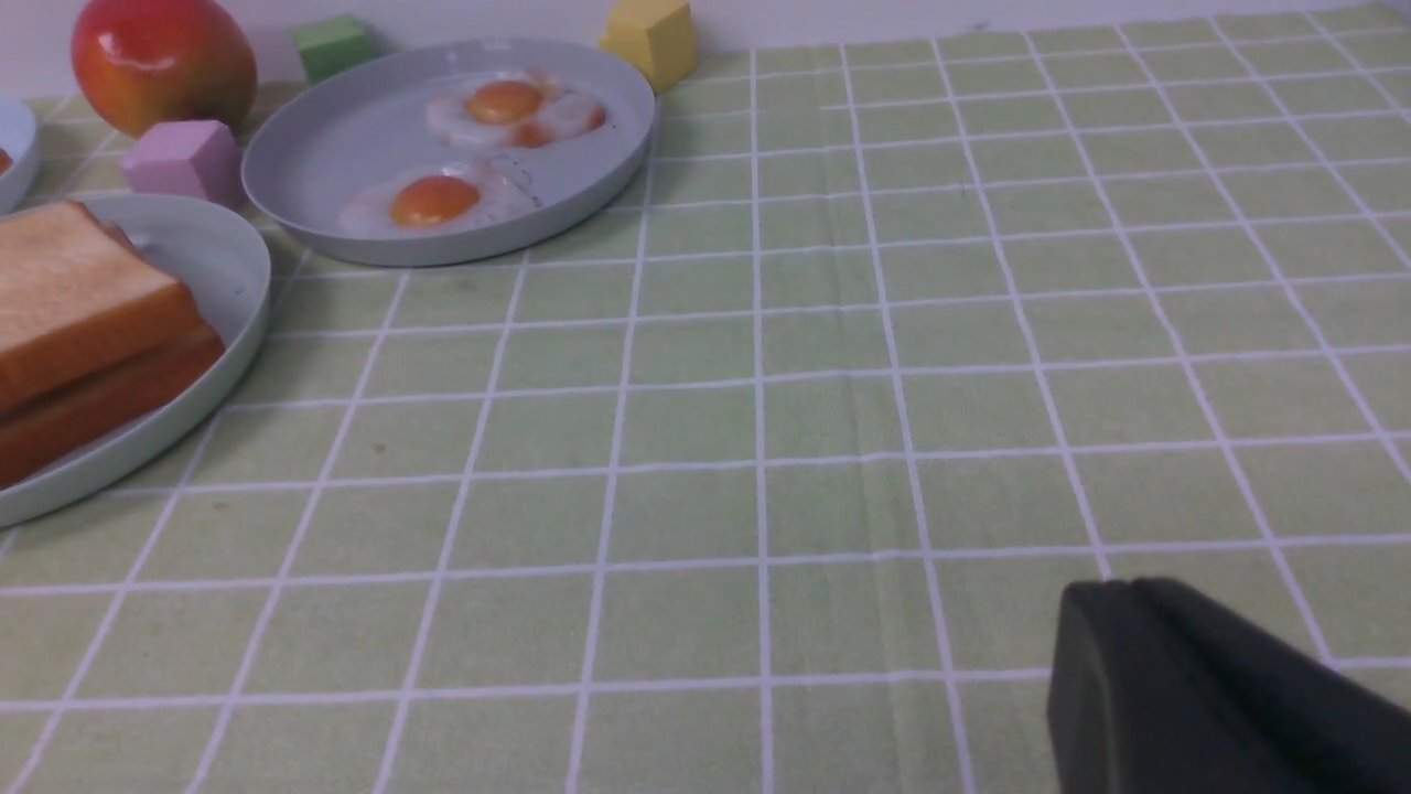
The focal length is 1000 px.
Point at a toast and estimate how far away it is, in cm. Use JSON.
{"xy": [95, 307], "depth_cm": 33.0}
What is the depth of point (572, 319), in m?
0.383
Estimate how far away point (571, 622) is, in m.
0.281
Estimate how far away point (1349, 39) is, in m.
0.497
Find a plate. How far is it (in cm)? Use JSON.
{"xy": [345, 139], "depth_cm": 49.4}
